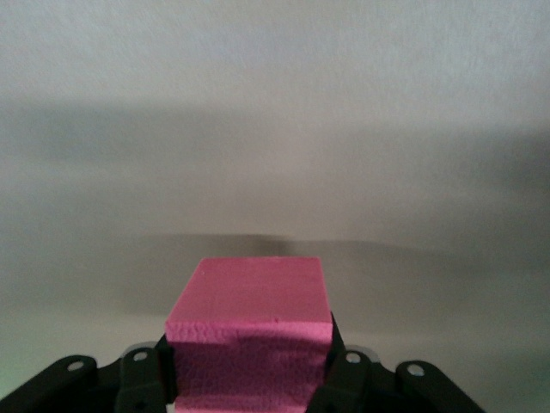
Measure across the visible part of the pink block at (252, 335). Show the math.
Real size ≈ 5.8 cm
Edge pixels: (167, 335), (331, 335)
Size in pixels = 331 − 167 = 164 px
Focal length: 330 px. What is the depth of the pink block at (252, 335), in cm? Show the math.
Depth = focal length × real size ÷ size in pixels = 330 × 5.8 ÷ 164 = 11.7 cm
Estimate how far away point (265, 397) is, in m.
0.122
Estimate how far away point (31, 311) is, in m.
0.247
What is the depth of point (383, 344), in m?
0.238
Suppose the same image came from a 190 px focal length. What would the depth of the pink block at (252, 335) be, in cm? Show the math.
Depth = focal length × real size ÷ size in pixels = 190 × 5.8 ÷ 164 = 6.7 cm
